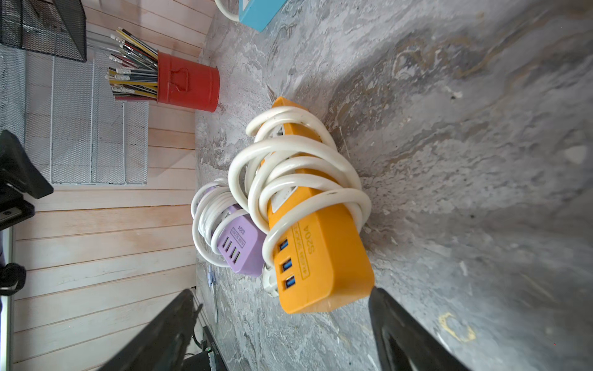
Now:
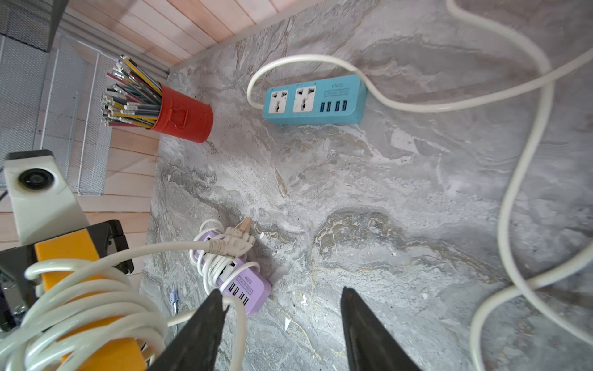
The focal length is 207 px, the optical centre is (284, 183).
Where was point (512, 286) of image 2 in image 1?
out of view
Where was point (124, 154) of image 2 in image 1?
[169, 150]
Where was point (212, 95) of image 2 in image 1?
[216, 55]
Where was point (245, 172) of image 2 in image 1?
[244, 112]
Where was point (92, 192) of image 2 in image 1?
[139, 182]
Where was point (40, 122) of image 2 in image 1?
[95, 127]
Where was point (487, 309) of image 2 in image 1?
out of view
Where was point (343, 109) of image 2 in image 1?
out of view
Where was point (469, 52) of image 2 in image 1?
out of view
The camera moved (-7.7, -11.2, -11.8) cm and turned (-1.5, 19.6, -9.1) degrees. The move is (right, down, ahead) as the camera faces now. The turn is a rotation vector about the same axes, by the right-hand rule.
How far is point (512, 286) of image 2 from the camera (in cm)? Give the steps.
Match in image 1: out of view, so can't triangulate
Depth by eye ≈ 18.8 cm
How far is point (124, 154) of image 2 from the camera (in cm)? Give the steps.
Match in image 1: (169, 150)
Lens distortion: small
Corrected for the turn = (169, 150) rotated by (1.5, -19.6, 9.1) degrees = (58, 103)
Parallax in x = 58 - 124 = -66 px
Pixels from centre = 58 - 284 = -226 px
Depth = (focal length * move right - pixels from centre * move ahead) / parallax = (207 * (-7.7) - (-226) * (-11.8)) / (-66) = (-1593.9 - 2666.8) / (-66) = -4260.7 / (-66) = 64.6 cm
